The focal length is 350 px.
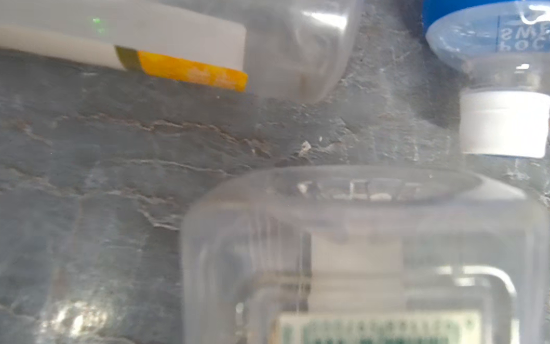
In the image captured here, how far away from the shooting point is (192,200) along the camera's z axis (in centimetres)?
13.3

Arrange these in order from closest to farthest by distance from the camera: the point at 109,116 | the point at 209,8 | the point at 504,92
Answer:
1. the point at 209,8
2. the point at 504,92
3. the point at 109,116

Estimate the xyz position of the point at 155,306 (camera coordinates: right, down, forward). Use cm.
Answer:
(-3.8, 4.3, 13.3)

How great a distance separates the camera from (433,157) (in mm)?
147

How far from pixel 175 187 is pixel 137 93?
0.103ft

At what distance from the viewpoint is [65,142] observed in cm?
12.7

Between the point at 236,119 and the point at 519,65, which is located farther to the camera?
the point at 236,119

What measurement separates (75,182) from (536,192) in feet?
0.649

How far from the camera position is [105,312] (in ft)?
0.430

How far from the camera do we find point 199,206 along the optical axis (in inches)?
5.12

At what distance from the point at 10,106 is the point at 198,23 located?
2.89 inches

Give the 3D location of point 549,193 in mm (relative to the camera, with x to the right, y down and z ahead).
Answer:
(145, 11, 159)

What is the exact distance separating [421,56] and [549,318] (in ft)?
0.484

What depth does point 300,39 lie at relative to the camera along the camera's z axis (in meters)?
0.086

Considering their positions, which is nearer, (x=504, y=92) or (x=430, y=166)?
(x=504, y=92)

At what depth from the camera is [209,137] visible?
13.3 cm

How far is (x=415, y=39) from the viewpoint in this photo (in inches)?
5.63

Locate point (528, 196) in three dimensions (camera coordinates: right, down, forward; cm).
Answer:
(12.9, 1.2, 15.5)

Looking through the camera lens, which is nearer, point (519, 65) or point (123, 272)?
point (519, 65)

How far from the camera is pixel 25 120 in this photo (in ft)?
0.412

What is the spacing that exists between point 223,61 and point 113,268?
0.078 metres

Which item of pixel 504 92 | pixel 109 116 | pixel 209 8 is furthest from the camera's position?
pixel 109 116
